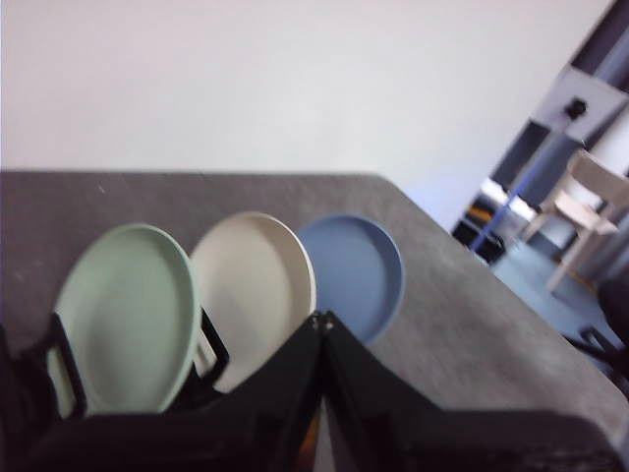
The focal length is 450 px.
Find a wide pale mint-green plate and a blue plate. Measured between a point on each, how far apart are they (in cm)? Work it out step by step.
Wide pale mint-green plate: pixel (128, 309), depth ~ 43.8 cm
Blue plate: pixel (355, 255), depth ~ 61.5 cm
Gap in the image plane ~ 24.0 cm
Depth gap = 61.5 - 43.8 = 17.7 cm
Straight-line distance = sqrt(gap in the image plane**2 + depth gap**2) = sqrt(24.0**2 + 17.7**2) = 29.8 cm
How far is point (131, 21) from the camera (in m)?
0.639
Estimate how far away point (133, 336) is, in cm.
42.6
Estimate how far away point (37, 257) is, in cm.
57.6
